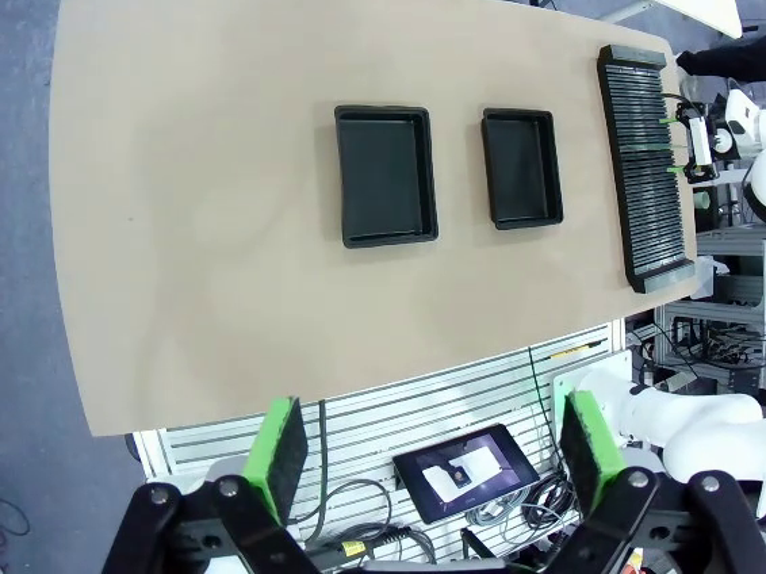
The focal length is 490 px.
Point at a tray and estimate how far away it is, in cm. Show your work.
Pixel: (383, 141)
Edge pixels: (382, 107), (391, 244)
Size in pixels = √((391 − 382)² + (244 − 107)²) = 137 px
True size ≈ 19.0 cm
Distance from the camera = focal length × true size / size in pixels = 490 × 19.0 / 137 = 68.0 cm
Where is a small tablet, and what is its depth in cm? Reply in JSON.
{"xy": [455, 475], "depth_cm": 83.3}
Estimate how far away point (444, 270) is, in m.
0.73
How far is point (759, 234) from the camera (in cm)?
171.8
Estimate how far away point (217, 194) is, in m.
0.58
